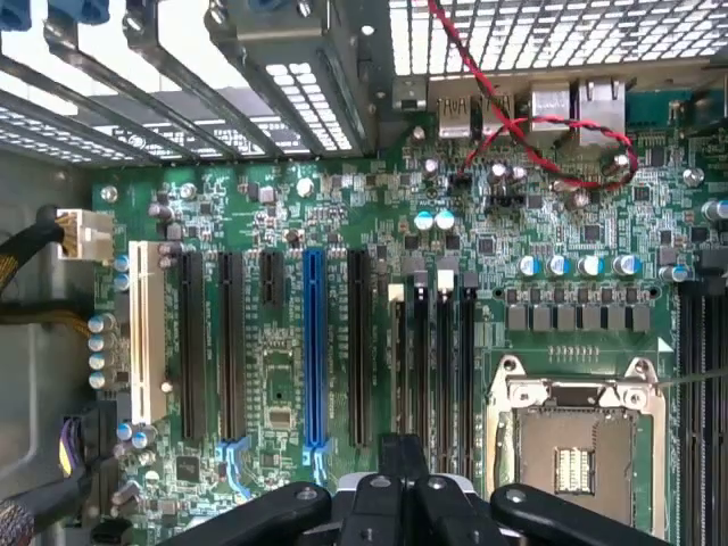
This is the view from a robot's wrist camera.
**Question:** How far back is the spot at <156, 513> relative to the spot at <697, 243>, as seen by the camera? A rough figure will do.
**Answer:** It's 31 mm farther away.

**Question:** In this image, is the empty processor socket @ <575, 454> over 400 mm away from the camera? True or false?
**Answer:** False

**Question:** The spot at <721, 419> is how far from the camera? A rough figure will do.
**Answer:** Depth: 189 mm.

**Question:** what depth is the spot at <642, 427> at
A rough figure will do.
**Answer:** It's 196 mm away.

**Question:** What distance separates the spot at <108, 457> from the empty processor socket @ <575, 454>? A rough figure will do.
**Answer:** Straight line: 219 mm.

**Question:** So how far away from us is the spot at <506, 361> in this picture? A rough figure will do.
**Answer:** Approximately 204 mm.

